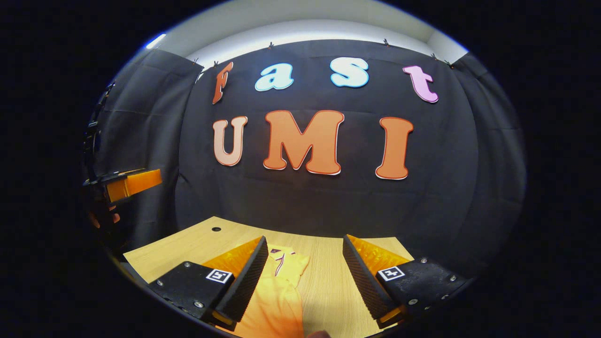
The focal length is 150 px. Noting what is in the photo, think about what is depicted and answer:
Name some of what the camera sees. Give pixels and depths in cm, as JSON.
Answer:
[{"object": "wooden table", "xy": [188, 244], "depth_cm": 43.7}]

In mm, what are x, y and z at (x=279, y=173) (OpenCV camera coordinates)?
(-99, 5, 668)

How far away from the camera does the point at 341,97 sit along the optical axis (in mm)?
551

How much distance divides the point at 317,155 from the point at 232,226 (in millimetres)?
617

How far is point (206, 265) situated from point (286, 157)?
59.1 cm

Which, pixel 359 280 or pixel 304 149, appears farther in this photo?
pixel 304 149

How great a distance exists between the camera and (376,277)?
0.07 metres

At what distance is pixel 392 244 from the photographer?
0.53 metres

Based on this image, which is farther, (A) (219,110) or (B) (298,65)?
(A) (219,110)

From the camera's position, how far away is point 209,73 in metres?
0.65

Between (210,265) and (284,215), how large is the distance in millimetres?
649

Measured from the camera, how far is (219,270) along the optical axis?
0.221 feet

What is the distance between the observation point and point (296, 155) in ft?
2.07

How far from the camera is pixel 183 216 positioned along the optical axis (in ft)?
2.39

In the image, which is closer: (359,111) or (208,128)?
(359,111)

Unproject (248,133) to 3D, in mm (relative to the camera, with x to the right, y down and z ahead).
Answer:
(-254, -216, 667)

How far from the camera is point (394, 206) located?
588 millimetres

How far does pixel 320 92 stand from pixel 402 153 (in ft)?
1.51
